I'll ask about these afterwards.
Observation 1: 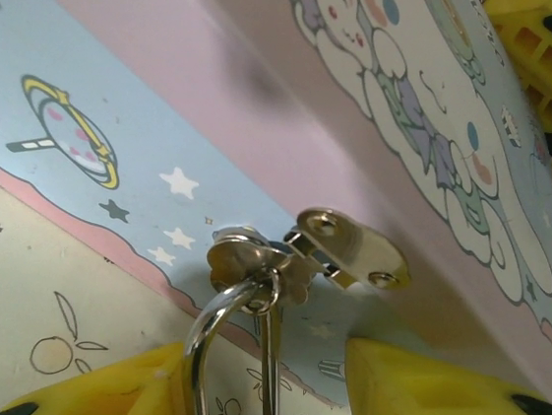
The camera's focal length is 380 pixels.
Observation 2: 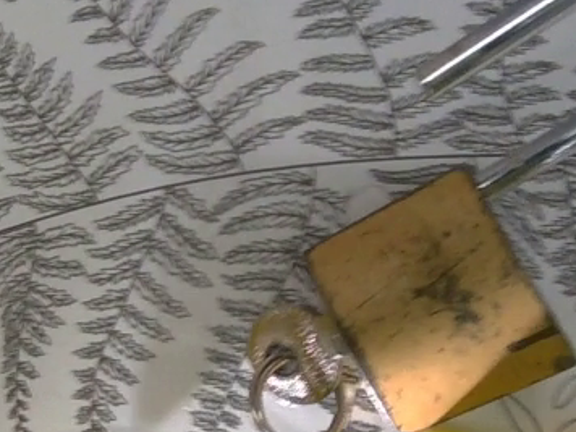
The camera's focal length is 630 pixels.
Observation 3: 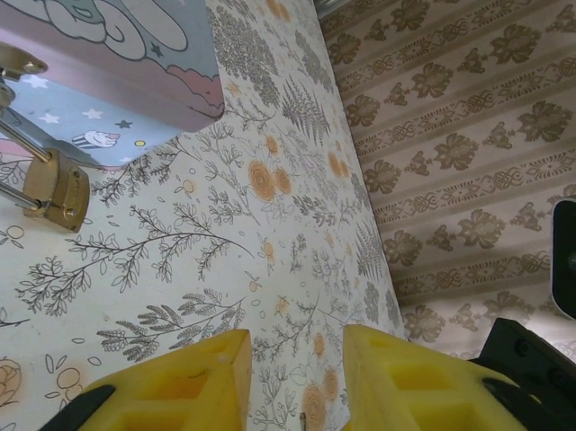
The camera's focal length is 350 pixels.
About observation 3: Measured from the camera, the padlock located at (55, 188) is 138 mm away.
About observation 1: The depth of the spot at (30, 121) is 67 mm.
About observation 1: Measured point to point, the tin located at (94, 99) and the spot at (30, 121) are 17 mm apart.
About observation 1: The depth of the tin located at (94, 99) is 59 mm.
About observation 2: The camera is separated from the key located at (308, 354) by 98 mm.
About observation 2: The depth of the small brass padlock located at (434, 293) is 92 mm.
